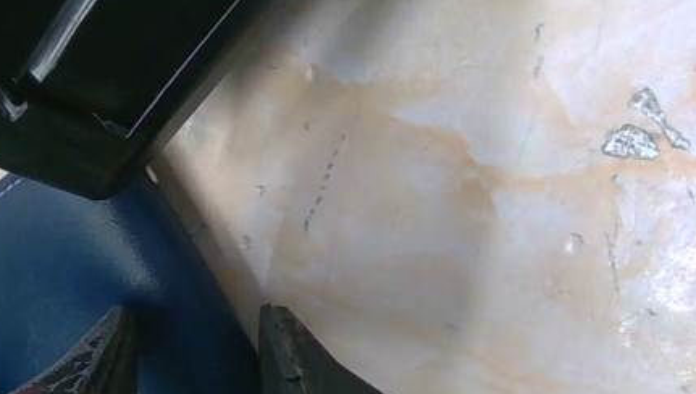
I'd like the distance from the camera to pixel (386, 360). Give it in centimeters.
Close to 14.6 centimeters.

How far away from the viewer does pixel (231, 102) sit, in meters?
I'd estimate 0.143 meters.

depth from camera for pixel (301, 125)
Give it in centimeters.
Depth: 14.0 centimeters.

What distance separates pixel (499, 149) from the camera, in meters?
Pixel (499, 149) sits about 0.133 meters away.

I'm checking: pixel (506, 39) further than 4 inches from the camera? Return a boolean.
true

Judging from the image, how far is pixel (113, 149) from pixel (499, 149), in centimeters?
Estimated: 6.9 centimeters.

